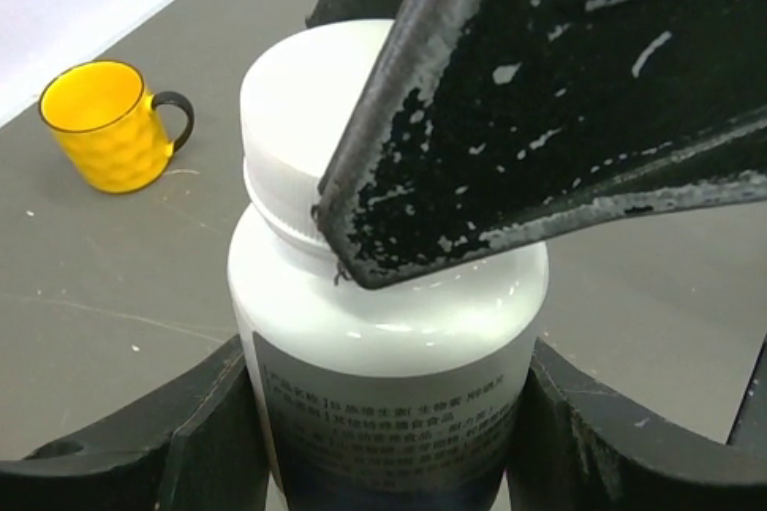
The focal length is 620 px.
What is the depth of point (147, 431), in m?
0.08
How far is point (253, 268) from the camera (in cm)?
8.8
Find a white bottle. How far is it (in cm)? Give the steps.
Location: (388, 388)
Opposite edges: (239, 321), (545, 253)
Size in pixels = √((545 - 239)² + (321 - 253)²) = 313 px
Real size ≈ 4.6 cm
Distance from the camera = focal length × real size / size in pixels = 620 × 4.6 / 313 = 9.1 cm
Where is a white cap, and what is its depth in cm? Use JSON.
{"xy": [301, 90], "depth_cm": 7.8}
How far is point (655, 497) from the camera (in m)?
0.06
